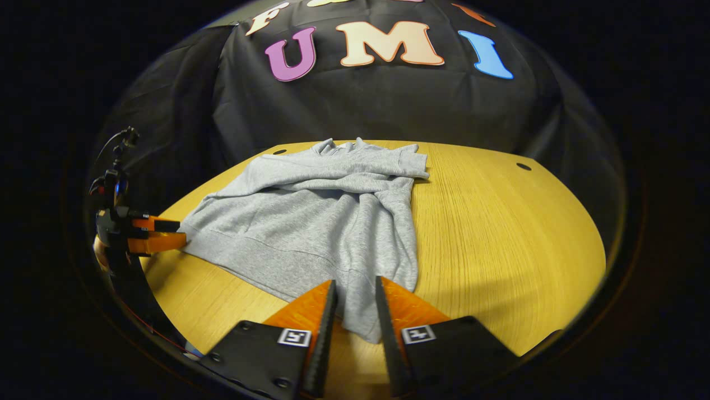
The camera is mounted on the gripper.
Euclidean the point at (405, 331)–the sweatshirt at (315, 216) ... 190 millimeters
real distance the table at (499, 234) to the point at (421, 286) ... 134 millimeters
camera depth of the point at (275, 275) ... 150 millimeters
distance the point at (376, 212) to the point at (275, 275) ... 143 millimeters
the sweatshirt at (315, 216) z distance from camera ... 227 millimeters
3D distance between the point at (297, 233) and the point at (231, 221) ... 120 millimeters
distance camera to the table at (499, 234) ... 168 millimeters
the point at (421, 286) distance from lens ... 136 millimeters
